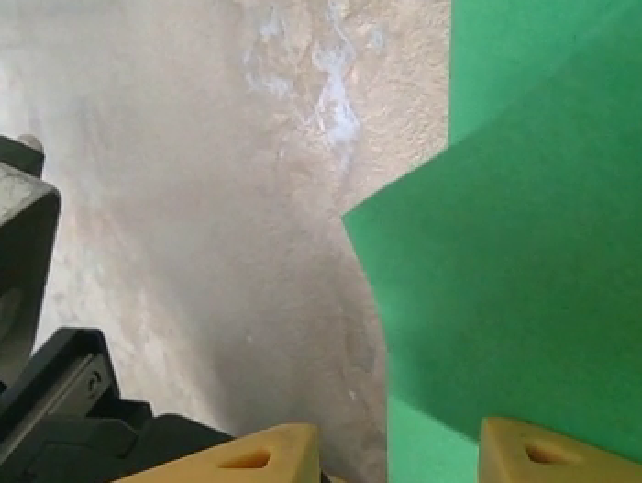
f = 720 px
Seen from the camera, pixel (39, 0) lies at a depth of 27.8 centimetres.
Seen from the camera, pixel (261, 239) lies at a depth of 16.5 centimetres.
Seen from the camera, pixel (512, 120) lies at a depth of 7.3 centimetres.
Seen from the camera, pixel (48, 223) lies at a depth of 12.3 centimetres.
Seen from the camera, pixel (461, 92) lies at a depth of 8.4 centimetres.
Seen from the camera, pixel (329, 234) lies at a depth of 14.1 centimetres.
